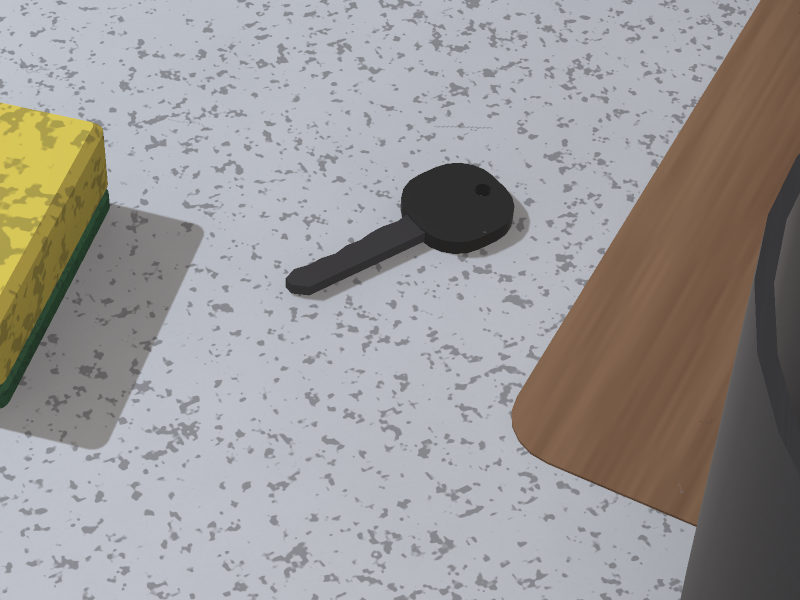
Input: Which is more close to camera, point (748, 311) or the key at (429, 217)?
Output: point (748, 311)
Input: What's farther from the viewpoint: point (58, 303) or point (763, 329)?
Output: point (58, 303)
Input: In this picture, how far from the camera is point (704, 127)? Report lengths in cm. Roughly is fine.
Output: around 46 cm
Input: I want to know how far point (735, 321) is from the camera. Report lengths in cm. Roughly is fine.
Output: around 41 cm
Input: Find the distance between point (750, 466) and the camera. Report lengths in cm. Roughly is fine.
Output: around 29 cm
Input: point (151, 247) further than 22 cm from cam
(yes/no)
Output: yes
